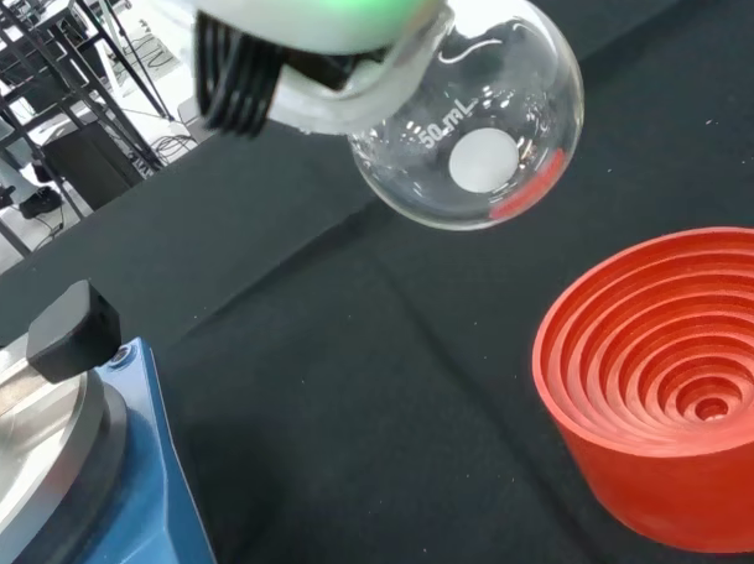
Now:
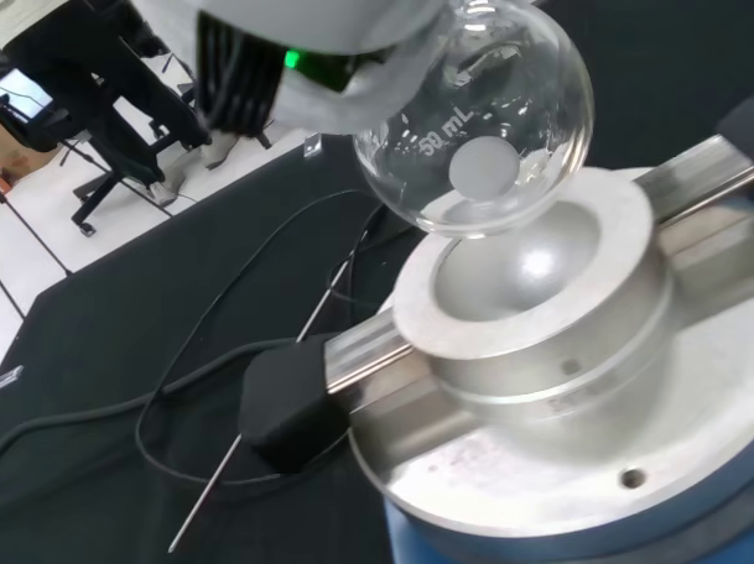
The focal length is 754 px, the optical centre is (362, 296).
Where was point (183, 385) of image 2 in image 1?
out of view
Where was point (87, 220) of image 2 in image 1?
out of view
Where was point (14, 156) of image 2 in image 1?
out of view
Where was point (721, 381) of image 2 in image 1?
out of view
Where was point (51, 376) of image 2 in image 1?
out of view
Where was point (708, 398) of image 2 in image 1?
out of view
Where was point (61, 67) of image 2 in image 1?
out of view
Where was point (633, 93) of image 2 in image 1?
[195, 248]
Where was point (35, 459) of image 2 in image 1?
out of view
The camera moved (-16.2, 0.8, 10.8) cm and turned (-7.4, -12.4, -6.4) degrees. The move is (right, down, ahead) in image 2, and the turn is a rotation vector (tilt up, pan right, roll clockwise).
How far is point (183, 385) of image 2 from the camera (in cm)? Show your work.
Same point in image 1: out of view, so can't triangulate
Depth ≈ 49.2 cm
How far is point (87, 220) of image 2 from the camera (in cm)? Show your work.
Same point in image 1: out of view, so can't triangulate
Depth ≈ 327.5 cm
